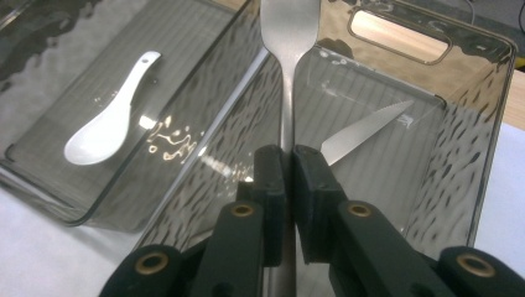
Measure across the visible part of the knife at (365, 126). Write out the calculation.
Real size ≈ 1.8 cm
Endpoints: (360, 119), (372, 135)
Size in the image = √((372 - 360)² + (135 - 119)²) = 20 px
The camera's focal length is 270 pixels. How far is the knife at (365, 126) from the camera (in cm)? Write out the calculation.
Distance = focal length × real size / size in the image = 270 × 1.8 / 20 = 24.3 cm
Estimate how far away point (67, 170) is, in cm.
23.3
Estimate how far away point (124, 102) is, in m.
0.242
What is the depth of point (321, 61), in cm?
27.7
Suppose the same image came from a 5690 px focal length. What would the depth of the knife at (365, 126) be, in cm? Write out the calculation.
Distance = focal length × real size / size in the image = 5690 × 1.8 / 20 = 512.1 cm
